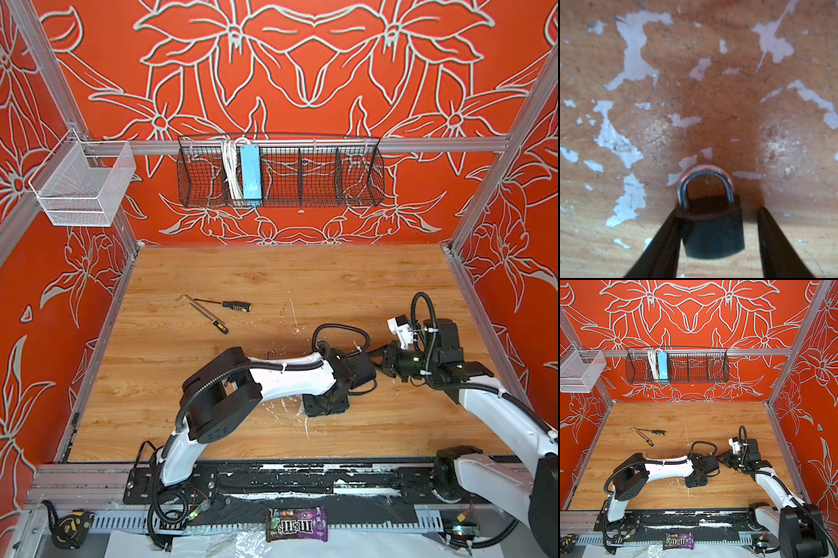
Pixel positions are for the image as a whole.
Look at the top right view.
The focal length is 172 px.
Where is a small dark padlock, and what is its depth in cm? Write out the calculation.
Location: (713, 234)
Edges: (701, 165), (716, 258)
Apparent size = √((716 - 701)² + (258 - 165)²) = 94 px
Real size ≈ 4.5 cm
Depth = focal length × real size / apparent size = 172 × 4.5 / 94 = 8.2 cm
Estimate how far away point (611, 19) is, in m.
0.063
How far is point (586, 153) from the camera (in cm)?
8.2
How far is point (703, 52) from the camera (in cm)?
6.7
